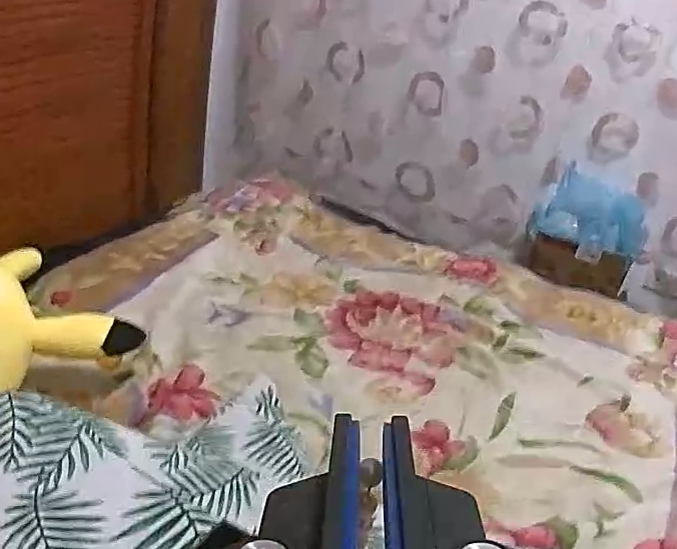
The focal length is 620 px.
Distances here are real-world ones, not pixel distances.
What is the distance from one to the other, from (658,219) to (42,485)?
1928 mm

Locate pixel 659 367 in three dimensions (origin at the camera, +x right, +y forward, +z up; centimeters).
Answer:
(65.3, 113.0, -18.9)

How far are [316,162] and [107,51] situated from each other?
1203 mm

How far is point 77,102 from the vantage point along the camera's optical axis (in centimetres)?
115.0

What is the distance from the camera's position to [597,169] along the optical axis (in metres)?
1.88

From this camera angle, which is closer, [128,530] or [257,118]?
[128,530]

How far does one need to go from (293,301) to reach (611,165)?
1232mm

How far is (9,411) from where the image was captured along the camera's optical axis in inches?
18.23

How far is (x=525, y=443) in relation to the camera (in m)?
0.91

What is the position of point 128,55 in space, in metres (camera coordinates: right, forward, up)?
(-0.462, 1.236, 0.478)

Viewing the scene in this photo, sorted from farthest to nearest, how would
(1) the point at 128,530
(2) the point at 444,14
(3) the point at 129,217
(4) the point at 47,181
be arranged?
(2) the point at 444,14 > (3) the point at 129,217 > (4) the point at 47,181 > (1) the point at 128,530

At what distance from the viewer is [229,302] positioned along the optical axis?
3.859 feet

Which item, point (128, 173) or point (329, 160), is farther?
point (329, 160)

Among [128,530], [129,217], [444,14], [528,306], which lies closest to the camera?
[128,530]

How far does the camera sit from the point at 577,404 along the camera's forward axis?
1.02 meters

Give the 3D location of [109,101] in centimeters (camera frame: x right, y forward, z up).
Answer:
(-49.6, 123.4, 37.3)

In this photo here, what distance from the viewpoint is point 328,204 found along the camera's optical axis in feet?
5.23

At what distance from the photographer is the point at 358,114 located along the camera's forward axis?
7.080 ft

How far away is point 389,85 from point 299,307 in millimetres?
1151

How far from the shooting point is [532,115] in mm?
1904

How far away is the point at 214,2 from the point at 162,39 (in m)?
1.03

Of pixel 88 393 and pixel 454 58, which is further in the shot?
pixel 454 58

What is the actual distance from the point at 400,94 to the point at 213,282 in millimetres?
1168
